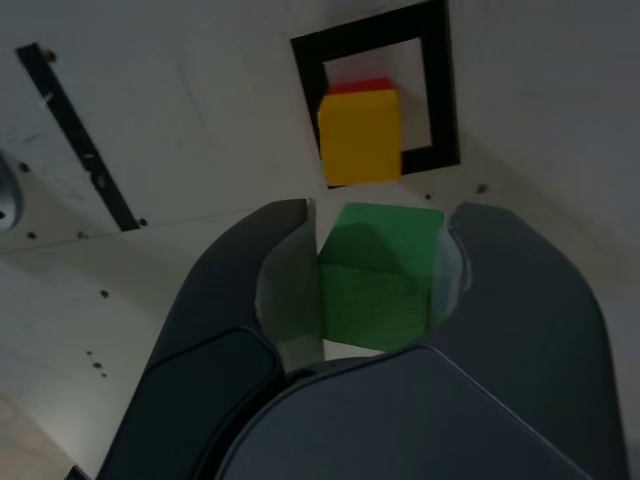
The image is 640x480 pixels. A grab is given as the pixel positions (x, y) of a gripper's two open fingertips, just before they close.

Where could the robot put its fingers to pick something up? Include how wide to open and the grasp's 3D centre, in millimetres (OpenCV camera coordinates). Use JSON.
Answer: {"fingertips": [[307, 134], [416, 127]], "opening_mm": 65, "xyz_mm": [26, -65, 233]}

